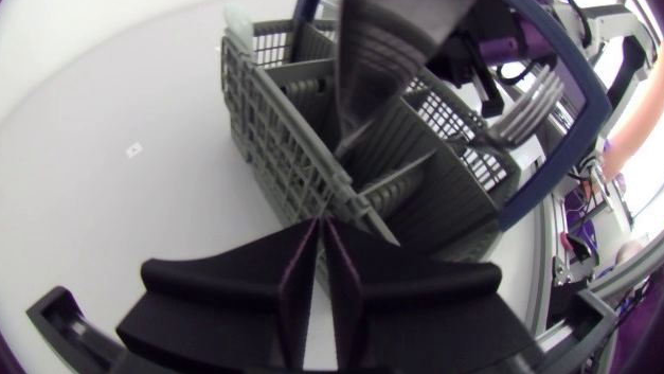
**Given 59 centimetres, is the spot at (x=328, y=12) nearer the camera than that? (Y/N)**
Y

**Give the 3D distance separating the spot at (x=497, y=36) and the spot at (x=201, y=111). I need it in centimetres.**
Around 31.9 centimetres.

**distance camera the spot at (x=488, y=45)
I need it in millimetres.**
Depth: 158 millimetres.

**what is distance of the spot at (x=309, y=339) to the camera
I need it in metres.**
Depth: 0.158 metres.

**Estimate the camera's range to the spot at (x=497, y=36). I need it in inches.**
Maybe 5.7 inches.

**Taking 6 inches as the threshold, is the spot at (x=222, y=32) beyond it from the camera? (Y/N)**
Y

